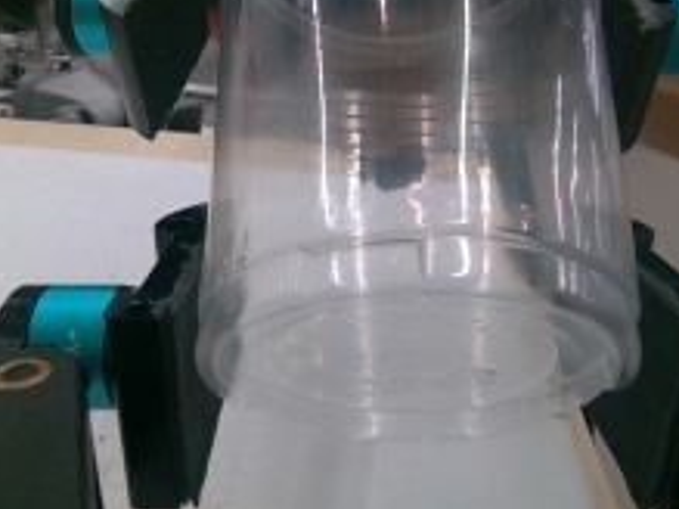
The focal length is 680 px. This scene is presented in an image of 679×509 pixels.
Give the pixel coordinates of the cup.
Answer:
(413,262)

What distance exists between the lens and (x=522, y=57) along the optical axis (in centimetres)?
8.4

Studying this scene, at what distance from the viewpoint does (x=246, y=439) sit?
282mm

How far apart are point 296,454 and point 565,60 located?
22.4cm

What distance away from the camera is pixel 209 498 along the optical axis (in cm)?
25.4

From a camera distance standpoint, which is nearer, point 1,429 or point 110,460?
point 1,429

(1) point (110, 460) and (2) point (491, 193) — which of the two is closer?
(2) point (491, 193)

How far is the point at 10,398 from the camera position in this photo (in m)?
0.069

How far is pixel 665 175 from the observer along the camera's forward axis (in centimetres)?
248.3

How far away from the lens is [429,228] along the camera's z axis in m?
0.077

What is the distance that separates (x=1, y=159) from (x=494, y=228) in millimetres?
523

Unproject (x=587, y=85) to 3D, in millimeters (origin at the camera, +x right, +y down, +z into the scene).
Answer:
(32, -22, 86)

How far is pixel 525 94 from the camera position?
0.083 meters

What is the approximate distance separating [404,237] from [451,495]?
215 millimetres

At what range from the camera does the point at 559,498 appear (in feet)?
0.881

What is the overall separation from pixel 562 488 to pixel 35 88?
80.15 inches

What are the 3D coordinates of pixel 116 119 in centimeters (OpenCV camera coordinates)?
(-64.2, -38.8, 192.7)

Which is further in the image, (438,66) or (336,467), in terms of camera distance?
(336,467)
